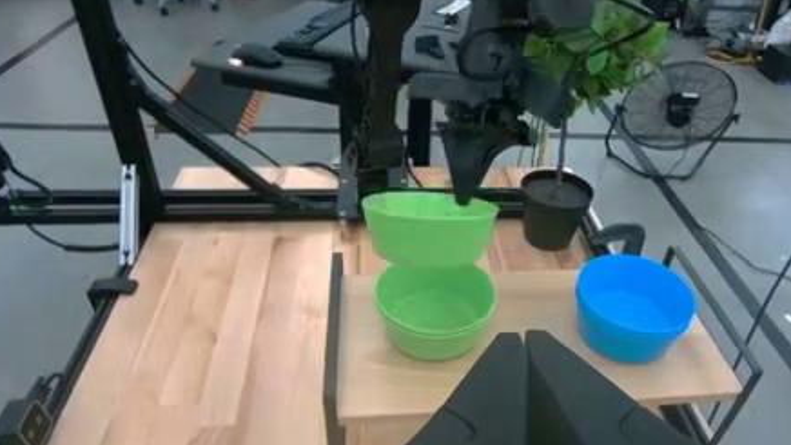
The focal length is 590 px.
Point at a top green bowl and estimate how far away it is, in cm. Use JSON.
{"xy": [430, 233], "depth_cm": 54.1}
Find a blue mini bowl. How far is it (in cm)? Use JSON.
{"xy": [637, 298], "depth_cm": 62.9}
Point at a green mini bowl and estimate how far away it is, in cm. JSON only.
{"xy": [434, 300], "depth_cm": 62.4}
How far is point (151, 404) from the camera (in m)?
0.675
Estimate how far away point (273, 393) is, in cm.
70.3
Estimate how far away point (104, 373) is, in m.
0.703
